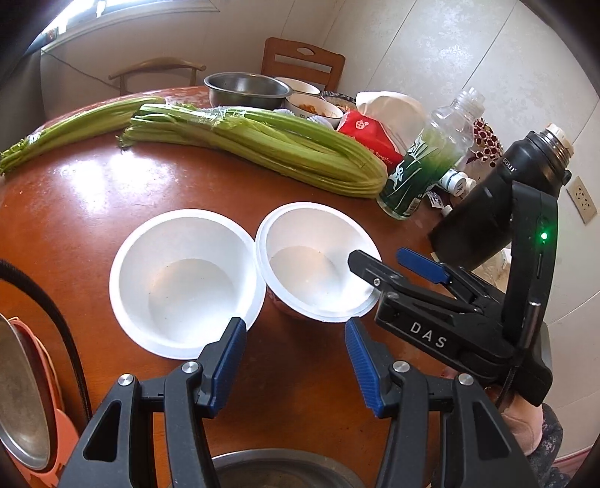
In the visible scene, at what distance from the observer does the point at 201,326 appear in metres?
0.17

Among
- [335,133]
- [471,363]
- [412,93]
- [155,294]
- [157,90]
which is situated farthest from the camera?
[412,93]

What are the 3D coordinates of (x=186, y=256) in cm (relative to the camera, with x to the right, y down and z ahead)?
(-9.6, -0.5, 18.2)

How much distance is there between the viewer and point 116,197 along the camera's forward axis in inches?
7.80

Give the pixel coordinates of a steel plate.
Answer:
(20, 398)

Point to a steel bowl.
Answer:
(284, 475)

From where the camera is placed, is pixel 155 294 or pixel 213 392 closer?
pixel 213 392

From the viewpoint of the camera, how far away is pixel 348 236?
0.689 ft

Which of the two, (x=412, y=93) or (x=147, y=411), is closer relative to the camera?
(x=147, y=411)

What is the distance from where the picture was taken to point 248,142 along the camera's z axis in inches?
9.87

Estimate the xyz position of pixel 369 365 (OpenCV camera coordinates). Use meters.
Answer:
(0.028, 0.039, 0.079)

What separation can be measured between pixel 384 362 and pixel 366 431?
0.14 m

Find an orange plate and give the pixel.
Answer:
(60,432)

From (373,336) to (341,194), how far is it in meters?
0.19

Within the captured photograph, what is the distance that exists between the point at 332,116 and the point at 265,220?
1.068ft

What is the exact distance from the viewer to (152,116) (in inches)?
9.06

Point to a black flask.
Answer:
(503, 195)

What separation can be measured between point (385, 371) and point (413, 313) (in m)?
0.04

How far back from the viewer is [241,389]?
0.15 metres

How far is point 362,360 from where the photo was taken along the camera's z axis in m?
0.09

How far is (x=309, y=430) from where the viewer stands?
151 mm
